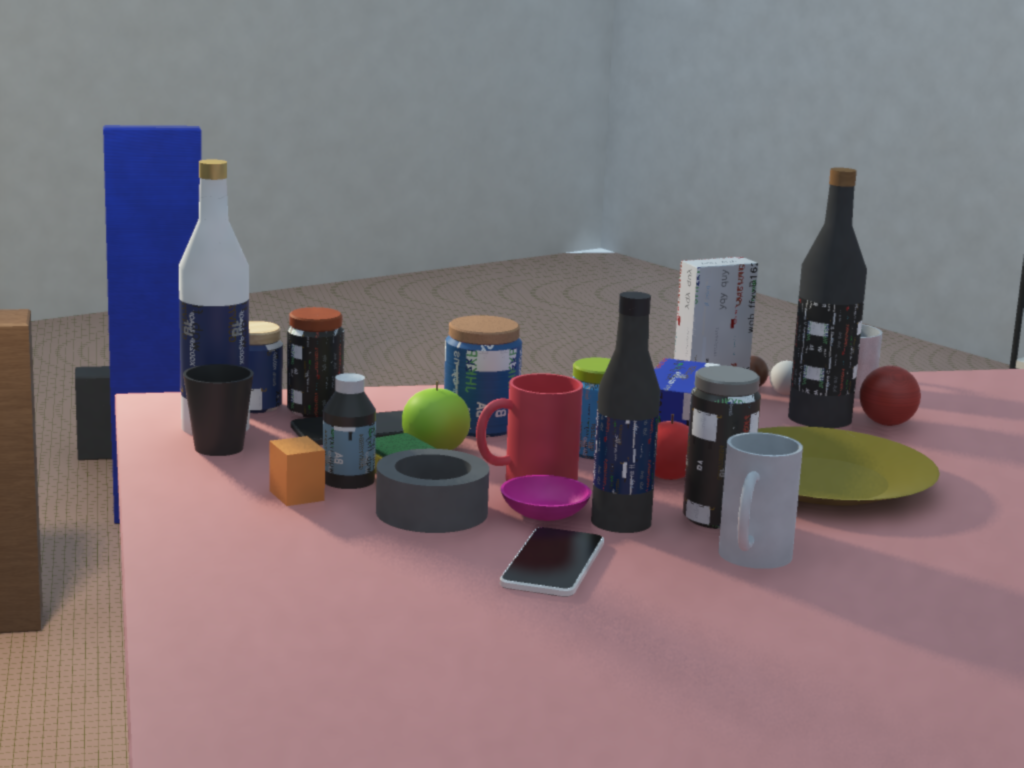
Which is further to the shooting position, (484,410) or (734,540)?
(484,410)

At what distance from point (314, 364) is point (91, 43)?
3646 mm

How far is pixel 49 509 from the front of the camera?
150.49 inches

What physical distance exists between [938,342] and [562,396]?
13.274ft

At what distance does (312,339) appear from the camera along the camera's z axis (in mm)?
1942

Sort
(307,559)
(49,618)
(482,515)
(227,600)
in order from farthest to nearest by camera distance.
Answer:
(49,618), (482,515), (307,559), (227,600)

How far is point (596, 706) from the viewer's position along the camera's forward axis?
1.310 meters

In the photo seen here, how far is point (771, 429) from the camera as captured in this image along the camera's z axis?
1.926 metres

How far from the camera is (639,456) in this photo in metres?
1.643

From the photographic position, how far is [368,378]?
4.918m

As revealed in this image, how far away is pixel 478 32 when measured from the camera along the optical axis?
20.269 ft

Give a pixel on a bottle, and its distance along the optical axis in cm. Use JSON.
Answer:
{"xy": [212, 286], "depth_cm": 184.3}

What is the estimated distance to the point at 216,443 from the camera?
1.826 meters

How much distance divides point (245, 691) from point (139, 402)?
763mm

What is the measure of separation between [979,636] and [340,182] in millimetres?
4708

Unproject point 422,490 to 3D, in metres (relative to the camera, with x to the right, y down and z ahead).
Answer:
(-0.086, 0.102, 1.631)

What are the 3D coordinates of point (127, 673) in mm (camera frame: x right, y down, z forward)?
(-300, 226, 1334)

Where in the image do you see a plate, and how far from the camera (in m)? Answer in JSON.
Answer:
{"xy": [856, 466], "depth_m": 1.872}

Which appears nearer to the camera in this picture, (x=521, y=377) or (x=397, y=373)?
(x=521, y=377)
